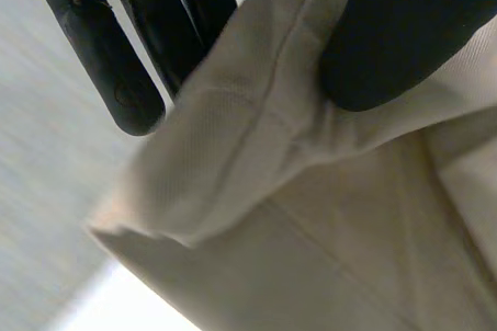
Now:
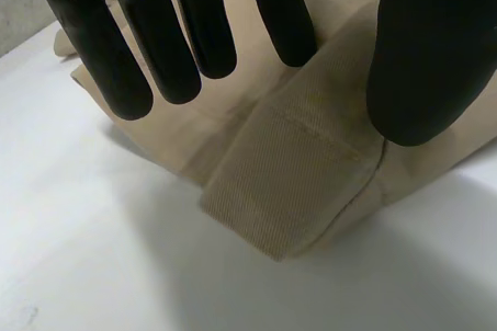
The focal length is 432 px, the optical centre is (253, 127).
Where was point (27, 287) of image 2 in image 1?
out of view
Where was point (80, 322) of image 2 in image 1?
out of view
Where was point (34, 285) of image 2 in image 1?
out of view
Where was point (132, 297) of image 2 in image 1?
out of view
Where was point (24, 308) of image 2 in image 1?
out of view
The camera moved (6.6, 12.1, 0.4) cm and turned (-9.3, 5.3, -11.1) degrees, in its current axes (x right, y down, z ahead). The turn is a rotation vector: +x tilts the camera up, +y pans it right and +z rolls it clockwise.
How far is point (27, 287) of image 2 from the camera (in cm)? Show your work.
Same point in image 1: out of view, so can't triangulate
Estimated depth ≈ 17.2 cm
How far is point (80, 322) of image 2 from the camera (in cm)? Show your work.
Same point in image 1: out of view, so can't triangulate
Estimated depth ≈ 14.5 cm
